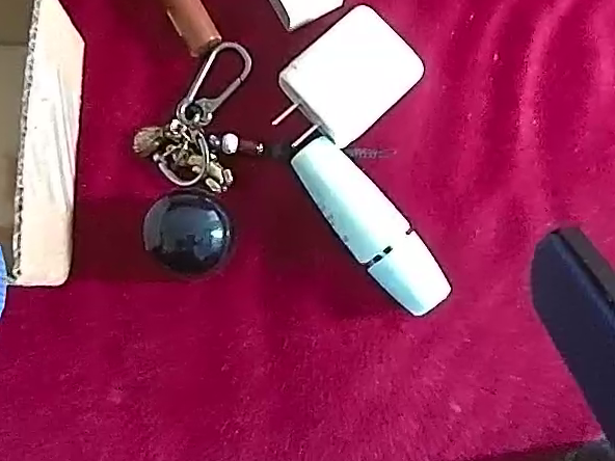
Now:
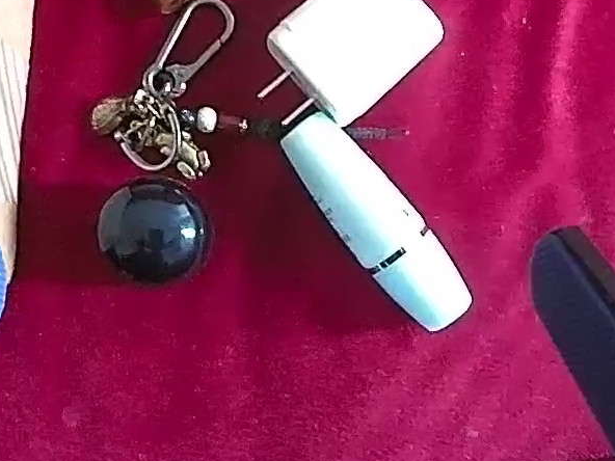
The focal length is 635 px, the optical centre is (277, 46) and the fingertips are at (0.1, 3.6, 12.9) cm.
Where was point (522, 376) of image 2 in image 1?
[496, 357]
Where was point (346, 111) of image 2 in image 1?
[344, 135]
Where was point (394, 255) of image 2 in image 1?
[383, 253]
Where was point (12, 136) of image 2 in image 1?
[71, 159]
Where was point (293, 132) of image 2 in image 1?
[301, 153]
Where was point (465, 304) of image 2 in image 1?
[446, 294]
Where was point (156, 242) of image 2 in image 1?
[190, 242]
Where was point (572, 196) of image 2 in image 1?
[539, 204]
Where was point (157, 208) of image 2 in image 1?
[192, 213]
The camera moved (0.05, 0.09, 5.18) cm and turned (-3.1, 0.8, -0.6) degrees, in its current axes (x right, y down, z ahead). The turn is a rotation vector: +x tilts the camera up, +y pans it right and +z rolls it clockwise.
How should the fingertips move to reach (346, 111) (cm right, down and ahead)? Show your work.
Match in image 1: (344, 135)
Lens distortion: small
Corrected for the turn = (344, 135) rotated by (3.1, -0.8, 0.6) degrees = (334, 101)
Disparity in x = 334 - 346 = -12 px
Pixels from centre = 334 - 277 = 57 px
Depth = (focal length · move right - pixels from centre · move ahead) / disparity = (635 · 0.05 - 57 · 5.18) / (-12) = (31.75 - 295.26) / (-12) = -263.51 / (-12) = 22.0 cm
Right of the camera = (x - centre x) · depth / focal length = (346 - 277) · 22.0 / 635 = 2.4 cm
Down from the camera = (y - centre y) · depth / focal length = (111 - 46) · 22.0 / 635 = 2.3 cm
From the fingertips = (right, down, depth) - fingertips = (2.4, 2.3, 22.0) - (0.1, 3.6, 12.9) = (2.3, -1.3, 9.1) cm
Is that point where the fingertips would close? no
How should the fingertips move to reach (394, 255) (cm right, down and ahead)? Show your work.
Match in image 1: (383, 253)
Lens distortion: small
Corrected for the turn = (383, 253) rotated by (3.1, -0.8, 0.6) degrees = (370, 216)
Disparity in y = 216 - 255 = -39 px
Pixels from centre = 216 - 46 = 170 px
Depth = (focal length · move down - pixels from centre · move ahead) / disparity = (635 · 0.09 - 170 · 5.18) / (-39) = (57.15 - 880.6) / (-39) = -823.45 / (-39) = 21.1 cm
Right of the camera ≈ 4.1 cm
Down from the camera ≈ 7.3 cm
From the fingertips = (right, down, depth) - fingertips = (4.1, 7.3, 21.1) - (0.1, 3.6, 12.9) = (4.0, 3.7, 8.2) cm
Is that point where the fingertips would close? no
